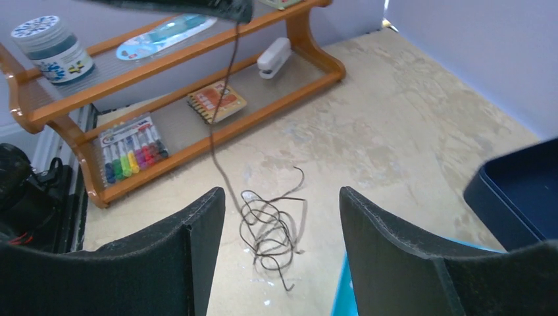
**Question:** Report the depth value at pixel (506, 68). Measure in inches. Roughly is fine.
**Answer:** 18

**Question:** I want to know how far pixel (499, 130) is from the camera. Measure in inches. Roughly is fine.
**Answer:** 18

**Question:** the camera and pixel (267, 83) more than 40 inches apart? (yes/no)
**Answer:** No

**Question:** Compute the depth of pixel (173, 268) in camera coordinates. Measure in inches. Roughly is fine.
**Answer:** 3

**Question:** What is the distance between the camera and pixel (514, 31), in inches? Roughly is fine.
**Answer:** 17

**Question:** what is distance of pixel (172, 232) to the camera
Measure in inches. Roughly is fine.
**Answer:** 3

